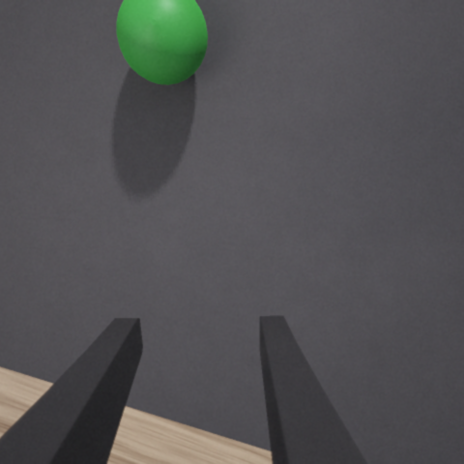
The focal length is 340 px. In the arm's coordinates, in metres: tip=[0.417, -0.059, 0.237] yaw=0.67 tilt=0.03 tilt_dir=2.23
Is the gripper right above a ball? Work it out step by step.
Ball: pixel (162, 39)
Spot straight below the gripper: (217, 218)
Error right in the picture ≈ -0.022 m
Error up in the picture ≈ 0.103 m
Picture right, in the arm's axes = (cos(yaw), sin(yaw)) = (cos(0.67), sin(0.67)) = (0.784, 0.621)
Picture up, in the arm's axes = (-sin(yaw), cos(yaw)) = (-0.621, 0.784)
Move = error right · picture right + error up · picture up = -0.022 · (0.784, 0.621) + 0.103 · (-0.621, 0.784) = (-0.081, 0.067) m
Goal = tip + move = (0.417, -0.059) + (-0.081, 0.067) = (0.336, 0.008) m
Length of the move = √((-0.081)² + 0.067²) = 0.105 m
Lined up (within 0.02 m)? 0.105 ≥ 0.02, so no
